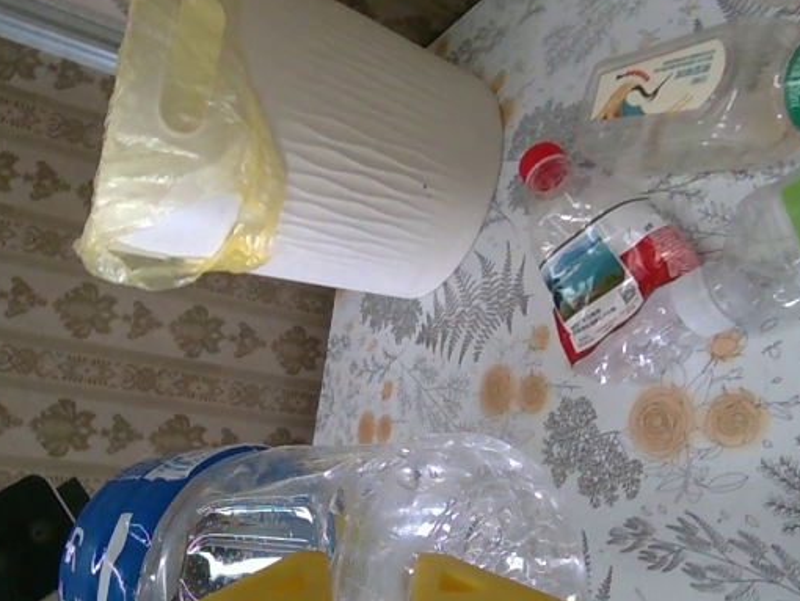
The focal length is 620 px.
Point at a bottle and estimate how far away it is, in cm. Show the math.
Pixel: (730, 96)
Edges: (715, 28), (726, 167)
Size in the image = sqrt((726 - 715)^2 + (167 - 28)^2) = 139 px
True size ≈ 6.7 cm
Distance = focal length * true size / size in the image = 620 * 6.7 / 139 = 29.9 cm
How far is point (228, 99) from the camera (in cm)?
39.8
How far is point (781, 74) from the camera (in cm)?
25.6
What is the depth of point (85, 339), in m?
0.730
